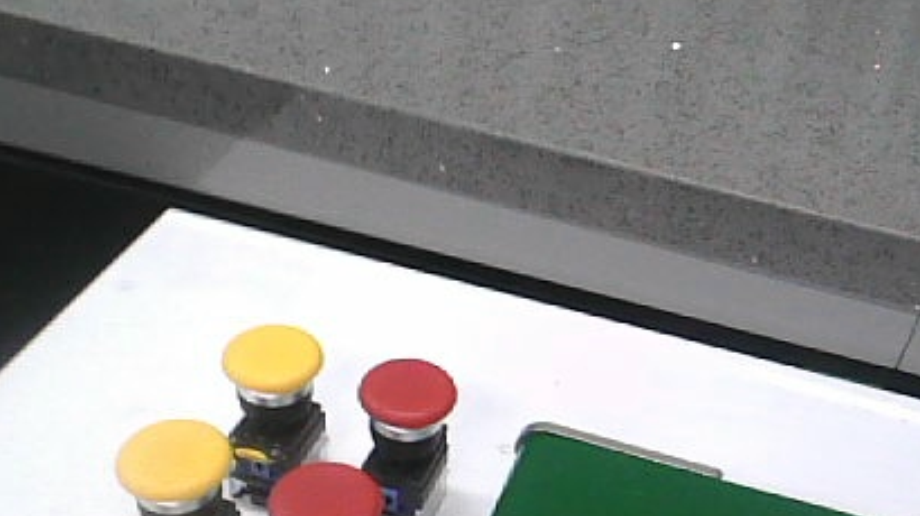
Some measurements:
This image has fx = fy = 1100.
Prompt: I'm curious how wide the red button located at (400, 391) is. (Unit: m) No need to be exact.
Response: 0.04

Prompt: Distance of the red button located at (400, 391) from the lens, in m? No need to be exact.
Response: 0.43

